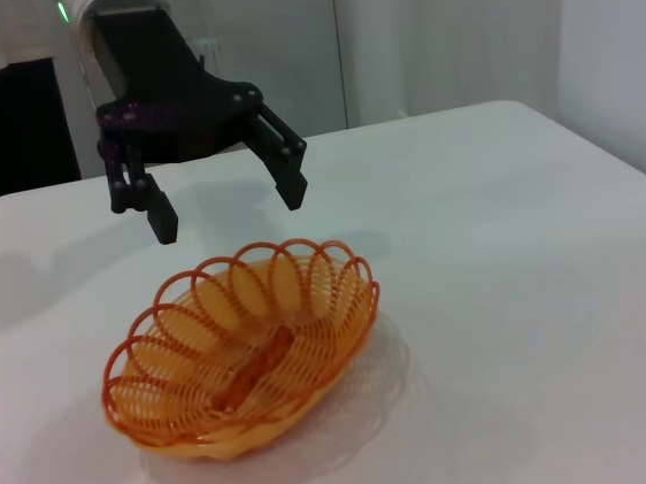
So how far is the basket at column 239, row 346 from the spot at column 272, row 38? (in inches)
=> 72.5 in
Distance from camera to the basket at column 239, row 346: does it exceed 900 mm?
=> No
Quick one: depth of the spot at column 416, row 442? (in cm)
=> 39.5 cm
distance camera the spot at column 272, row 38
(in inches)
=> 85.5 in
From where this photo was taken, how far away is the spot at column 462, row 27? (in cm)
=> 127.8 cm
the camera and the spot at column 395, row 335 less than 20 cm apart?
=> No
